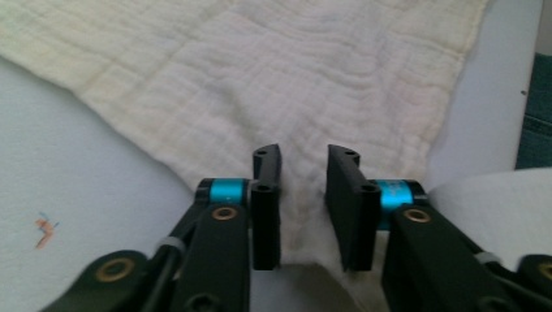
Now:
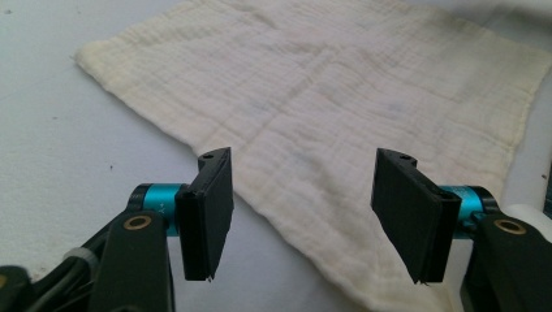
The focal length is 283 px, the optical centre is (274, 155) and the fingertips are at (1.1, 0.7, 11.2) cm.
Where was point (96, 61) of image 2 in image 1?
out of view
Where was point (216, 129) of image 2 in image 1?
[107, 66]
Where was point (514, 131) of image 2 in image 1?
[466, 36]
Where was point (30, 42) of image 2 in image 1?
out of view
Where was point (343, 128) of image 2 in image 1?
[265, 51]
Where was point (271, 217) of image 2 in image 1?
[172, 163]
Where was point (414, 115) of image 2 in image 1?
[352, 22]
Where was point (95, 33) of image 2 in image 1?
out of view
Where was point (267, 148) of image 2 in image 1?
[170, 83]
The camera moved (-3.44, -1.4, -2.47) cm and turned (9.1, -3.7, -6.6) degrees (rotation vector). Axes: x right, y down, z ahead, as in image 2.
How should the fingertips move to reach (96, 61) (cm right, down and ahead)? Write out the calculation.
Match in image 1: out of view, so can't triangulate
Depth ≈ 21.4 cm
Right of the camera ≈ -13.6 cm
Down from the camera ≈ -7.2 cm
Offset = (right, down, depth) - fingertips = (-13.6, -7.2, 21.4) - (1.1, 0.7, 11.2) = (-14.7, -7.9, 10.2) cm
Is that point where the fingertips would close? no
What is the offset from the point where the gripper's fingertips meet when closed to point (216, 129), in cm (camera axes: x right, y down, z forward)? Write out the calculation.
Match in image 1: (107, 66)
Lens distortion: small
With the camera's turn undone = (107, 66) rotated by (-9.1, 3.7, 6.6) degrees = (145, 99)
Parallax in x = 145 - 216 = -71 px
Pixels from centre = 145 - 274 = -129 px
Depth = (focal length × move right - pixels from centre × move ahead) / parallax = (283 × (-3.44) - (-129) × (-2.47)) / (-71) = (-973.52 - 318.63) / (-71) = -1292.15 / (-71) = 18.2 cm
Right of the camera = (x - centre x) × depth / focal length = (216 - 274) × 18.2 / 283 = -3.7 cm
Down from the camera = (y - centre y) × depth / focal length = (129 - 155) × 18.2 / 283 = -1.7 cm
Offset = (right, down, depth) - fingertips = (-3.7, -1.7, 18.2) - (1.1, 0.7, 11.2) = (-4.8, -2.4, 7.0) cm
Is that point where the fingertips would close? no
